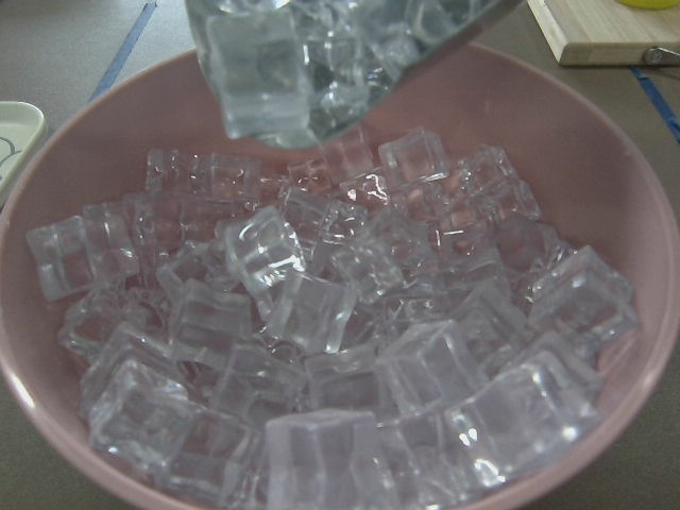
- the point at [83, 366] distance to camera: 15 cm
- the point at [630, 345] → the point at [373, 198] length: 13 cm
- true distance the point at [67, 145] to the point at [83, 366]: 8 cm
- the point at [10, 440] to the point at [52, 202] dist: 11 cm
